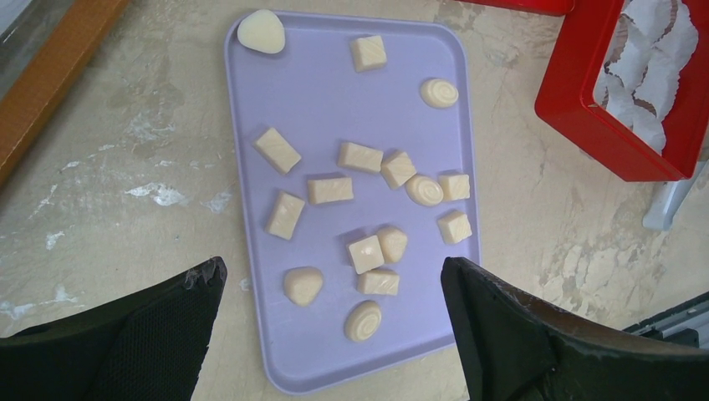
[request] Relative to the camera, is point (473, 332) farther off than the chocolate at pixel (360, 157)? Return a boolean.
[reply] False
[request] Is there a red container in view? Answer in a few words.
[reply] Yes, there is.
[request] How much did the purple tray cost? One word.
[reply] Unknown
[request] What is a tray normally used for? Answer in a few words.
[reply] Holding or carrying items
